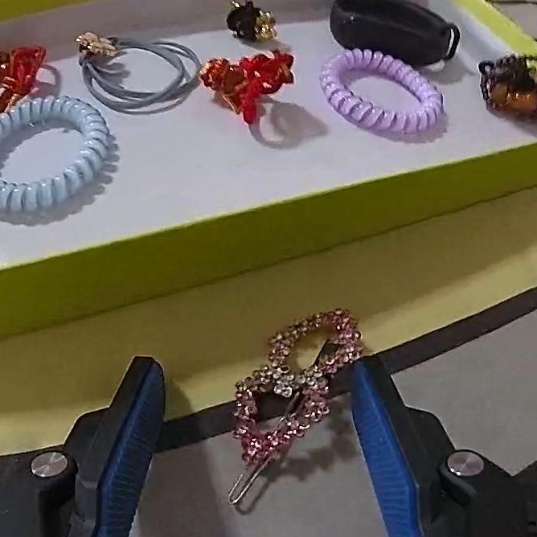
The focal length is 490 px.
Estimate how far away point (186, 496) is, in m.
0.109
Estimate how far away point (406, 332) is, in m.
0.142
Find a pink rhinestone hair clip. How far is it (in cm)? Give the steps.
Position in the image: (295, 389)
Endpoints: (247, 376), (313, 425)
Span in the image = √((313 − 247)² + (425 − 376)²) = 82 px
Real span ≈ 2.1 cm
Distance = focal length × real span / span in the image = 490 × 2.1 / 82 = 12.5 cm
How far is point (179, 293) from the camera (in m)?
0.141
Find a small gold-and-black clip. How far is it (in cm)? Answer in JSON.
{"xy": [249, 21], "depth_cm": 21.3}
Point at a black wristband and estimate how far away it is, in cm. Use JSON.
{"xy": [391, 30], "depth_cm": 21.2}
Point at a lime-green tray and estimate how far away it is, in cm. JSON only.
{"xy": [186, 278], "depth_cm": 13.5}
